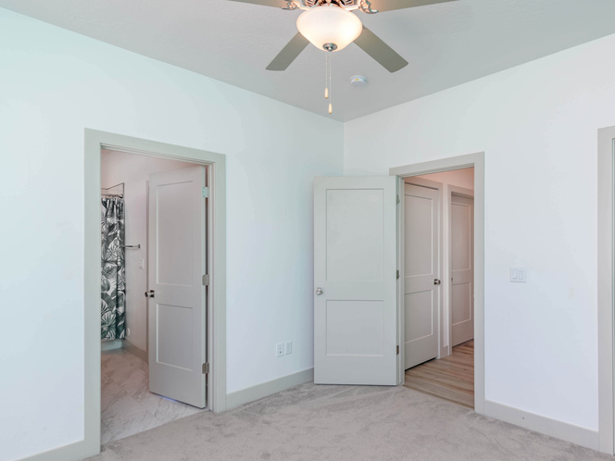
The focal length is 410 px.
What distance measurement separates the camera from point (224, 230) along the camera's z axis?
3498 millimetres

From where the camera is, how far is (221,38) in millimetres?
2809

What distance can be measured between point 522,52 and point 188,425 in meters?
3.62

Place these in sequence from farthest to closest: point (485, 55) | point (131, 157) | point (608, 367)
point (131, 157) → point (485, 55) → point (608, 367)

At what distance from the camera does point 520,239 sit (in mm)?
2797

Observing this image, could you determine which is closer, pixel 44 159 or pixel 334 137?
pixel 44 159

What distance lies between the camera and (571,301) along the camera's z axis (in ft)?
8.16

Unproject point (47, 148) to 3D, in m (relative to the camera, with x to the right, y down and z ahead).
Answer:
(-1.53, -0.48, 2.78)

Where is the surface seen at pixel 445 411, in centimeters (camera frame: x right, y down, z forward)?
(112, 147, 308)

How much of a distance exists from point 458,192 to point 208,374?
3.51 m

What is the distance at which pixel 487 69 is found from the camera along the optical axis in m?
2.98

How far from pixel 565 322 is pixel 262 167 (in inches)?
108

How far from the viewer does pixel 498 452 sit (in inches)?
94.1

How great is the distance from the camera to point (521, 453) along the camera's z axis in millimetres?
2352

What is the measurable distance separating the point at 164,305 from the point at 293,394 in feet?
4.61

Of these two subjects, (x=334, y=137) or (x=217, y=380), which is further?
(x=334, y=137)

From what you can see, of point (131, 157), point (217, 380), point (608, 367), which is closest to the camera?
point (608, 367)

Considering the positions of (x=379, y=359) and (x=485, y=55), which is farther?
(x=379, y=359)

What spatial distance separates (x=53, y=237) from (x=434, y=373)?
3446 millimetres

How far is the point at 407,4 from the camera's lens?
171 cm

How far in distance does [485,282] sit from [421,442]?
1.27 m

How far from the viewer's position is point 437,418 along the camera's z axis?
2955mm

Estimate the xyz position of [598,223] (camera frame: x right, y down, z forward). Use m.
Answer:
(1.88, -0.05, 2.36)
